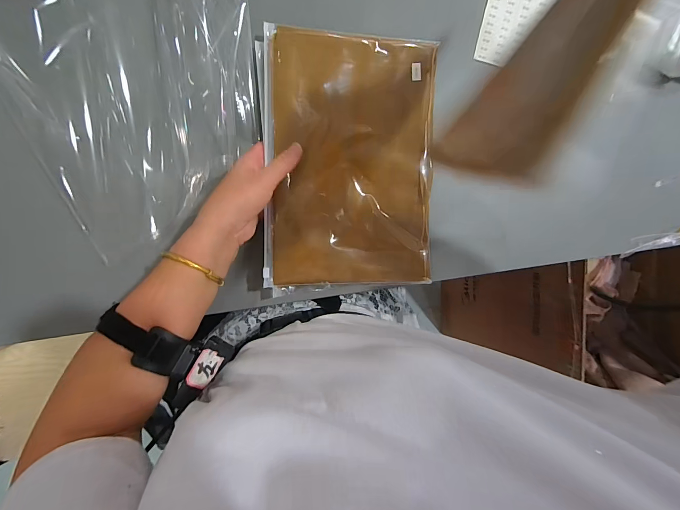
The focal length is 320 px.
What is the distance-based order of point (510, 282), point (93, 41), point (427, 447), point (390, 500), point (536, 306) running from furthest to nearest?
point (510, 282)
point (536, 306)
point (93, 41)
point (427, 447)
point (390, 500)

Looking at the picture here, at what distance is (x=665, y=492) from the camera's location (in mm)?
150

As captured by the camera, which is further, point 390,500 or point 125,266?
point 125,266

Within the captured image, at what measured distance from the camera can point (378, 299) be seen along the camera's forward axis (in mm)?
444

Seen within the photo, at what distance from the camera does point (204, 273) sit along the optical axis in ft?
1.00

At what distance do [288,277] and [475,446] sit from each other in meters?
0.25

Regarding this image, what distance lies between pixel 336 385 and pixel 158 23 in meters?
0.41

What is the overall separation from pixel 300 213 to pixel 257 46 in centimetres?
19.5

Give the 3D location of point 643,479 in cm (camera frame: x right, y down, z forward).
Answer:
(15.0, 11.1, 15.6)

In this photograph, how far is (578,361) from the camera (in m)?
0.59

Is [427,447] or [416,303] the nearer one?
[427,447]

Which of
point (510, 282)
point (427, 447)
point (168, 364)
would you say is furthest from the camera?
point (510, 282)

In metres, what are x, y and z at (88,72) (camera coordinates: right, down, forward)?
(-0.265, -0.192, 0.333)

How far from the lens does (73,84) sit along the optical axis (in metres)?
0.33

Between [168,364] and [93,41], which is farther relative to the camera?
[93,41]

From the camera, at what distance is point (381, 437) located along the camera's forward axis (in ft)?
0.67

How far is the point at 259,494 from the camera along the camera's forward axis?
0.607 feet

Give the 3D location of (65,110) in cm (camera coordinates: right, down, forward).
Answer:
(-28.7, -15.0, 33.0)

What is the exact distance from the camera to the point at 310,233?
37.4 centimetres

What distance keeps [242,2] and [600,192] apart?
20.19 inches

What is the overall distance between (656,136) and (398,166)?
0.35 m

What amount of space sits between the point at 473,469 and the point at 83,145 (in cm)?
44.8

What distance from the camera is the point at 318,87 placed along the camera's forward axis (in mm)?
358
